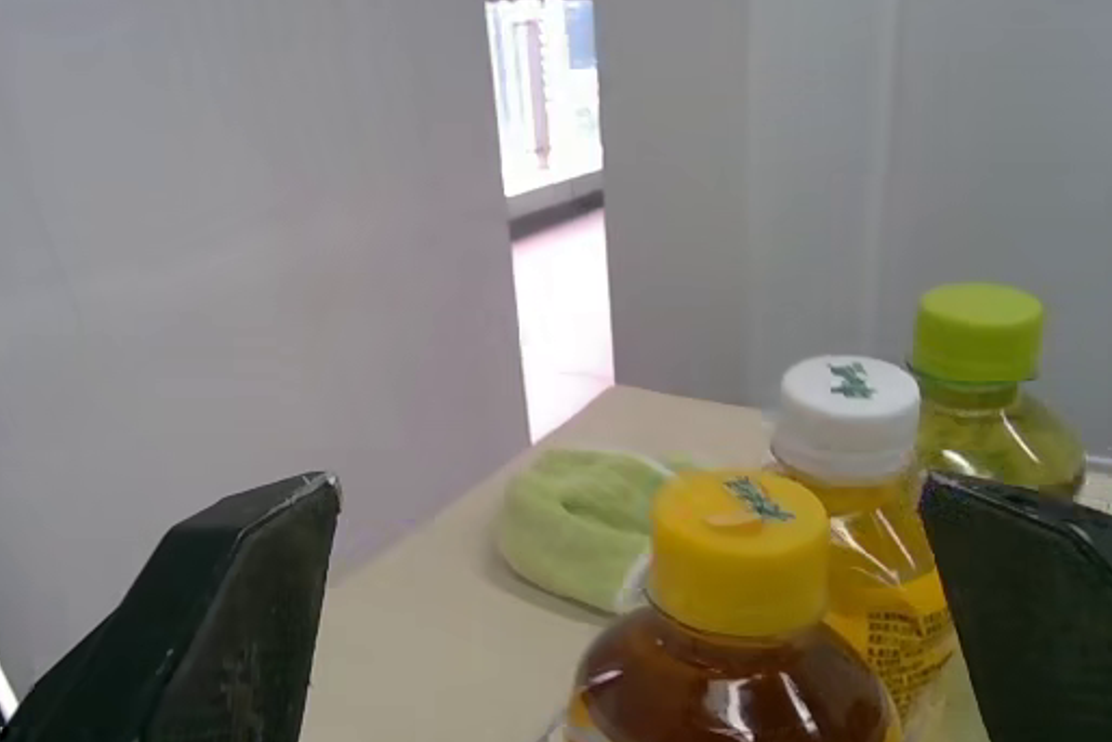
To place the yellow-capped bottle at the yellow cap @ (738, 535), would a person move it down or up in the picture?
A: up
B: down
A

is a 0.6in opening between the fingers too small for the yellow cap @ (738, 535)?
A: Yes
B: No
A

Tell me: right or left, which way does the yellow-capped bottle have to move to be centred across the width of the photo?
A: right
B: left
B

